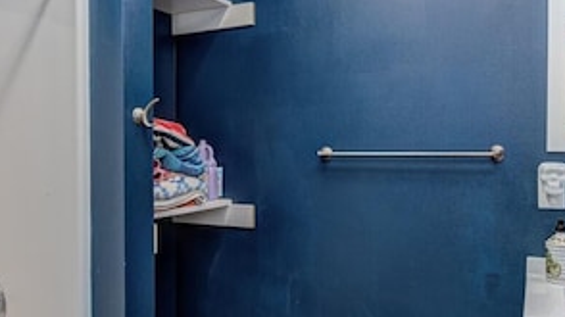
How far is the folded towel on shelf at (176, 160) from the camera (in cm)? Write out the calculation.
Opposite edges: (156, 162), (203, 160)
Actual size ≈ 17.2 cm
Apparent size = sqrt((203 - 156)^2 + (162 - 160)^2) = 47 px
Focal length ≈ 510 px
Depth = focal length * actual size / apparent size = 510 * 17.2 / 47 = 186.6 cm
